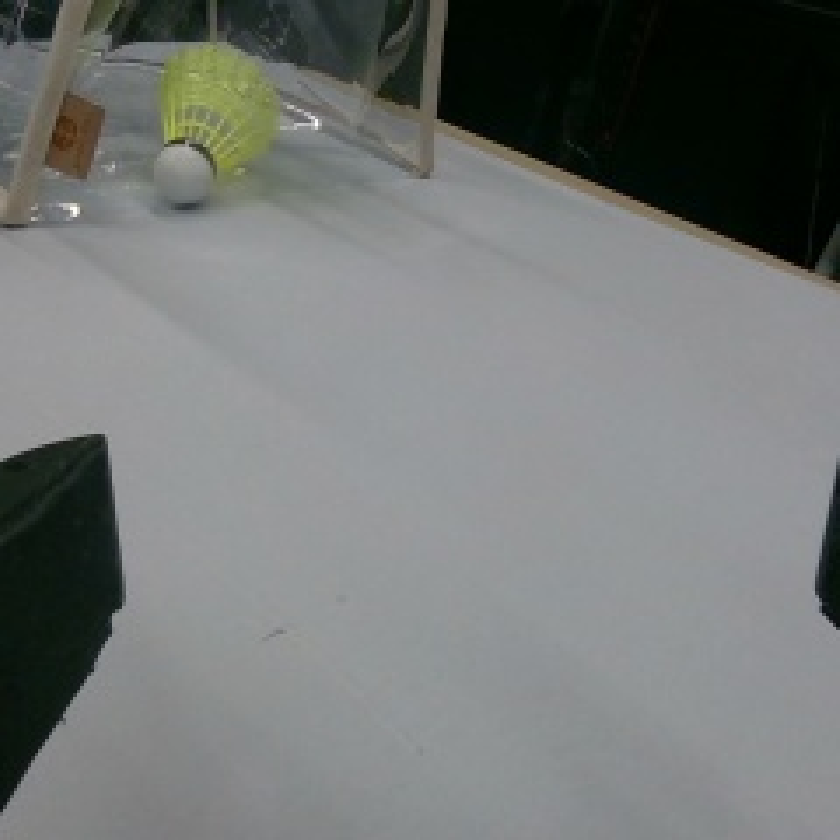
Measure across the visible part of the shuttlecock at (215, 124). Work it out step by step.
True size ≈ 6.0 cm
Edge pixels: (161, 122), (276, 127)
Apparent size = √((276 − 161)² + (127 − 122)²) = 115 px
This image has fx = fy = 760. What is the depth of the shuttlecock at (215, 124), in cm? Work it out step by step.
Depth = focal length × true size ÷ apparent size = 760 × 6.0 ÷ 115 = 39.7 cm
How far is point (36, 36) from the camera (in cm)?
34.2
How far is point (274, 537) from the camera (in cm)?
19.8
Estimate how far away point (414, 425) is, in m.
0.250
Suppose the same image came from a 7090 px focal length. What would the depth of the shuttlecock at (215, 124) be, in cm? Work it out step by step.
Depth = focal length × true size ÷ apparent size = 7090 × 6.0 ÷ 115 = 369.9 cm
